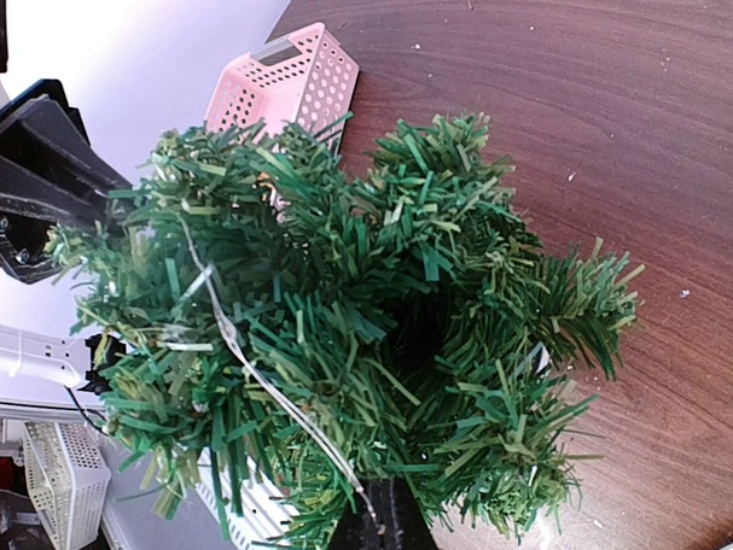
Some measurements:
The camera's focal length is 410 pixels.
Query: For point (475, 42) and point (329, 306), how much farther from the camera is the first? Report lengths in cm. Answer in JSON.
Result: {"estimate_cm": 28.5}
Query: Estimate how far from the lens point (127, 255) is. Report lengths in cm. Answer in JSON.
Result: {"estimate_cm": 9.1}
Query: Measure point (127, 255) to point (478, 428), straight line. Report lengths in cm. Answer in JSON.
Result: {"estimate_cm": 9.6}
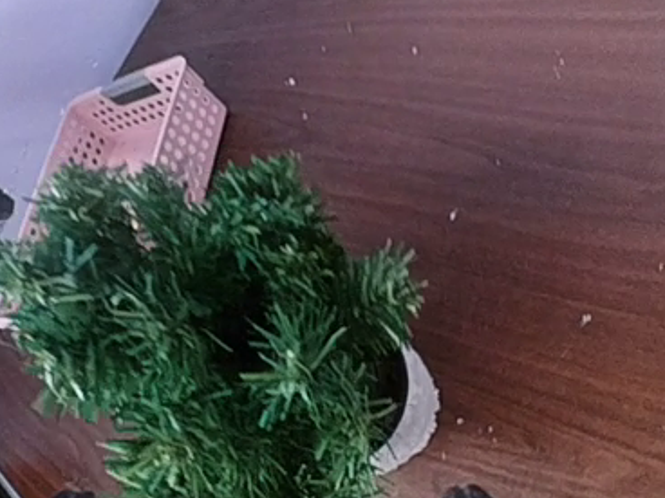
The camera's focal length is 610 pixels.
Query: For point (223, 165) and point (387, 471), how much farther from the camera is the first? Report lengths in cm. Answer in JSON.
Result: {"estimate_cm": 22.3}
Query: Estimate how far from the lens point (355, 67) is. Report lengths in cm. Answer in JSON.
Result: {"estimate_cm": 57.3}
Query: Measure point (355, 67) to point (387, 471), straight line. Report lengths in cm. Answer in JSON.
Result: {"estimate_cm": 37.0}
